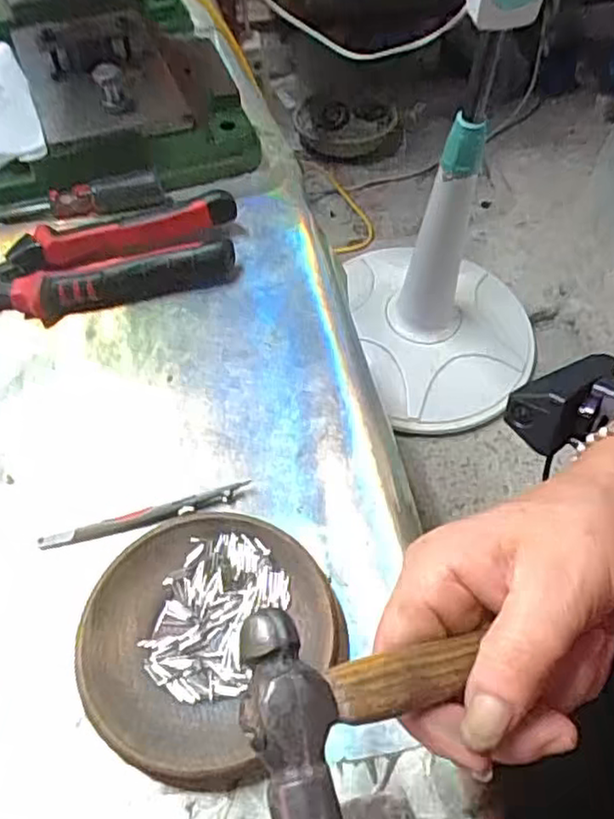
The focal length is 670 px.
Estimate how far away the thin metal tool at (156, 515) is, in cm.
34.3
